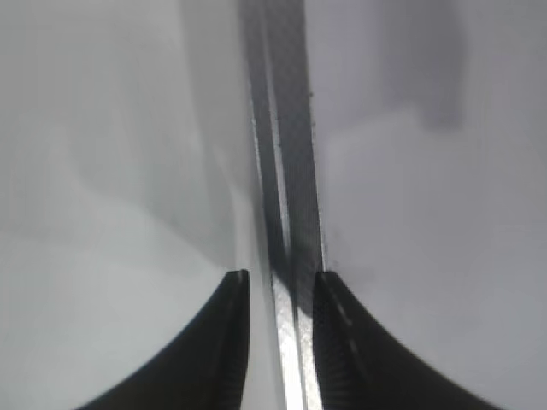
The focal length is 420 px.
Question: How far are the tips of the gripper jaws from the frame rail located at x=287, y=171?
[A] 0.042 meters [B] 0.084 meters [C] 0.021 meters [D] 0.010 meters
Answer: A

